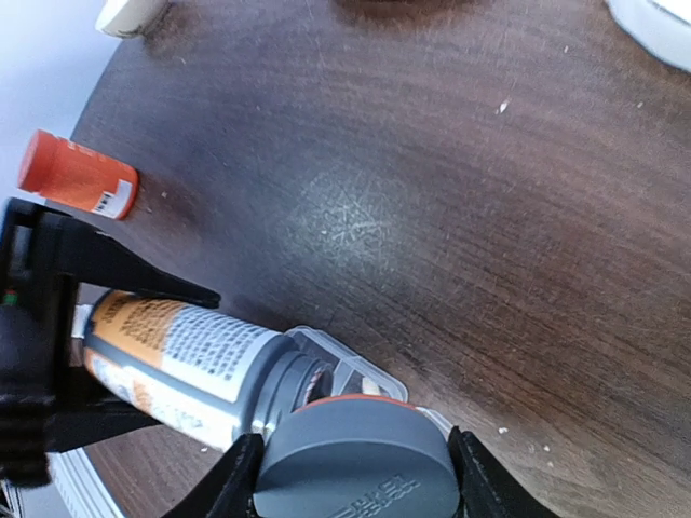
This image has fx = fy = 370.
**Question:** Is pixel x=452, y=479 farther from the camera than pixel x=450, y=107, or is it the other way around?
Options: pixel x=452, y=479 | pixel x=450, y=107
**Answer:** pixel x=450, y=107

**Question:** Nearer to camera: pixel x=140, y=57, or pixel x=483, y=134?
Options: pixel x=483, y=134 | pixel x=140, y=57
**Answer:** pixel x=483, y=134

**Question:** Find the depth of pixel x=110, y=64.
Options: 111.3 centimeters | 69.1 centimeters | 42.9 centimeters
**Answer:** 42.9 centimeters

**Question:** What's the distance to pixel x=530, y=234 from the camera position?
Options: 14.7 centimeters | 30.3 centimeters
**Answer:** 14.7 centimeters

